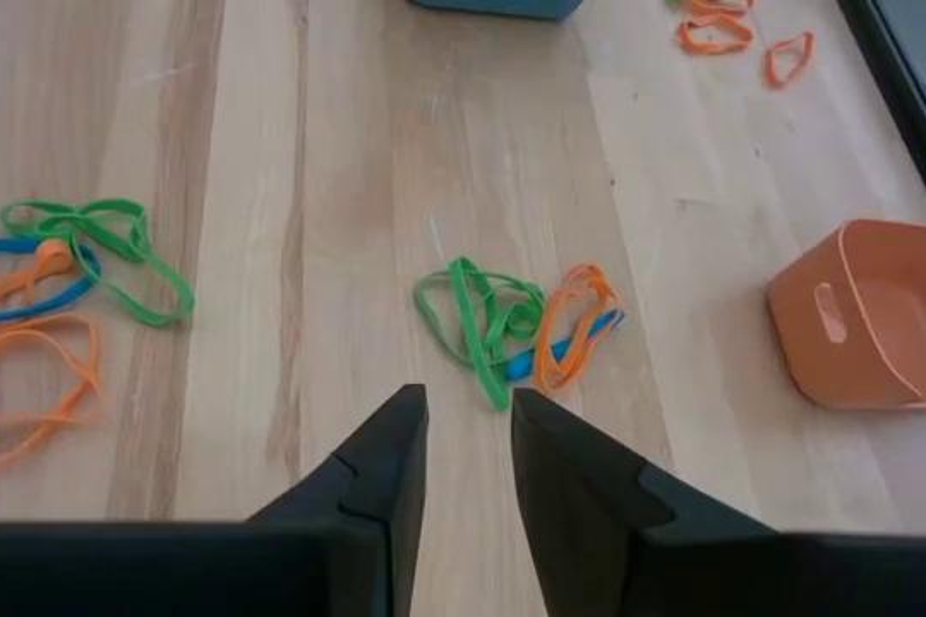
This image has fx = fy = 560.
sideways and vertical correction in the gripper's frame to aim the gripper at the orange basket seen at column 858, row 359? Right: 0.212 meters, down: 0.066 meters
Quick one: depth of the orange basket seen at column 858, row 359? 0.280 meters
